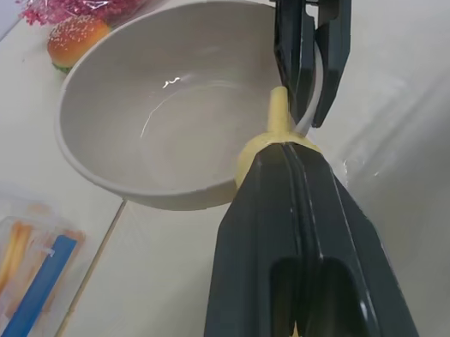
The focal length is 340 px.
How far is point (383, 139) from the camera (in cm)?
37.3
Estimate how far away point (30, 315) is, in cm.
31.0
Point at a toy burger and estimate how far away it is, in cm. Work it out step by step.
Pixel: (77, 38)
Edges: (50, 59), (95, 17)
Size in the image = √((95 - 50)² + (59 - 17)²) = 62 px
True size ≈ 8.3 cm
Distance from the camera = focal length × true size / size in the image = 340 × 8.3 / 62 = 45.5 cm
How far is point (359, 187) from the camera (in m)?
0.346
